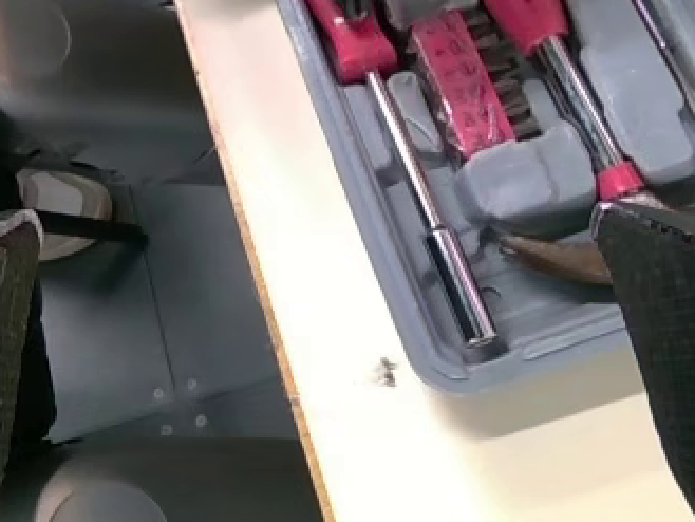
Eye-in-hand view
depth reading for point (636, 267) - 101 mm
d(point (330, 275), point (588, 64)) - 101 mm
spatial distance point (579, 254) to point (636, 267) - 144 mm
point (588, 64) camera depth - 252 mm
